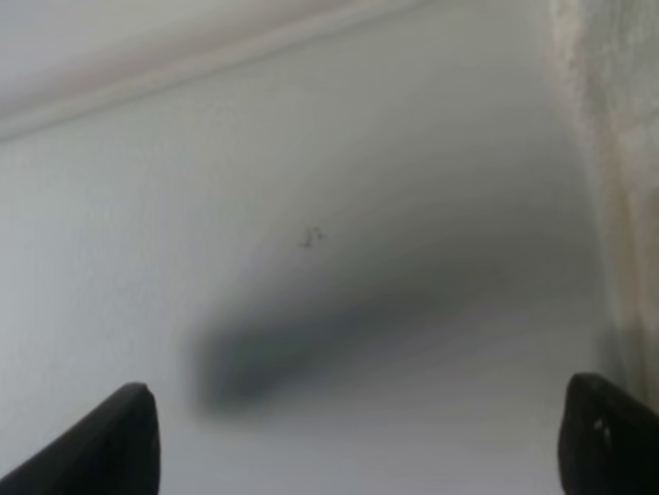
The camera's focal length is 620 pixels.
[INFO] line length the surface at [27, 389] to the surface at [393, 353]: 7.3 cm
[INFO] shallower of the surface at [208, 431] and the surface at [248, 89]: the surface at [248, 89]
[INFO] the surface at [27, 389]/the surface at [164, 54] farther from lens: the surface at [27, 389]
